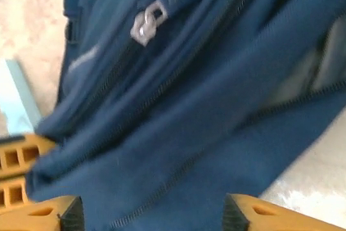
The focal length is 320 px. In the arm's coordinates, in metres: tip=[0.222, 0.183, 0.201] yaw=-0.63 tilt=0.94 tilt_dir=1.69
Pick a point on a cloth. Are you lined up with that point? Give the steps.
Cloth: pixel (148, 226)
Going straight down, the gripper lands at: (333, 177)
Offset right in the image ≈ -0.061 m
Offset up in the image ≈ -0.021 m
Image right, in the arm's axes = (cos(yaw), sin(yaw)) = (cos(-0.63), sin(-0.63)) = (0.808, -0.589)
Image up, in the arm's axes = (-sin(yaw), cos(yaw)) = (0.589, 0.808)
Move = offset right * image right + offset up * image up = -0.061 * (0.808, -0.589) + (-0.021) * (0.589, 0.808) = (-0.062, 0.019) m
New position = tip + move = (0.222, 0.183) + (-0.062, 0.019) = (0.160, 0.202) m
Distance to move = sqrt((-0.062)^2 + 0.019^2) = 0.065 m
Lined up (within 0.02 m)? 0.065 >= 0.02, so no
